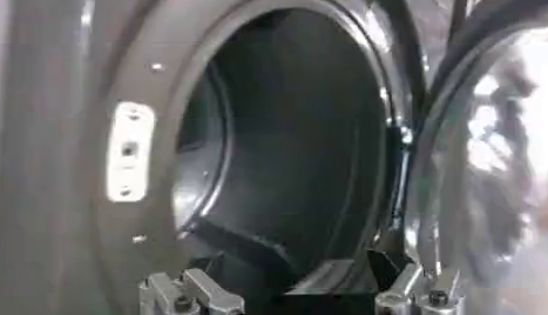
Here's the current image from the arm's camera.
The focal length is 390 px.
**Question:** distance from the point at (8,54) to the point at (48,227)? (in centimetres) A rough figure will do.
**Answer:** Roughly 13 cm.

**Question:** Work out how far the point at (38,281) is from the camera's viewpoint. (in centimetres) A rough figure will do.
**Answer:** 30 cm from the camera.

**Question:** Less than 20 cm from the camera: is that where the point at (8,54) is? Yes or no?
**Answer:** no

